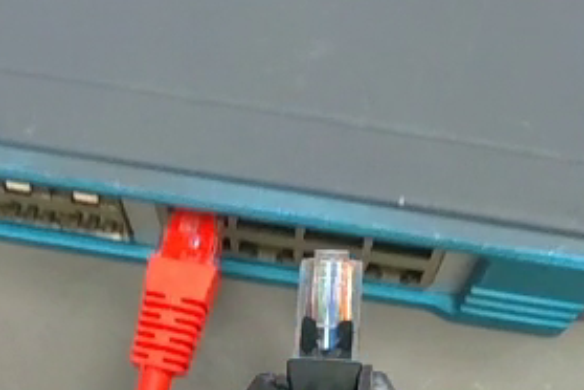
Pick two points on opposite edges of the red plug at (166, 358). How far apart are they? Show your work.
Physical size ≈ 1.1 cm
Edge pixels: (132, 348), (189, 365)
Size in pixels = sqrt((189 - 132)^2 + (365 - 348)^2) = 59 px
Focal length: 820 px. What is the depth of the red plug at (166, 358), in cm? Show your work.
Distance = focal length * physical size / size in pixels = 820 * 1.1 / 59 = 15.3 cm
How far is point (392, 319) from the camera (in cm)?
19.3
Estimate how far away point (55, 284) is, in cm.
19.2
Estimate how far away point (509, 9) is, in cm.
17.7
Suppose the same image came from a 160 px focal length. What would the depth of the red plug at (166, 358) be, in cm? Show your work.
Distance = focal length * physical size / size in pixels = 160 * 1.1 / 59 = 3.0 cm
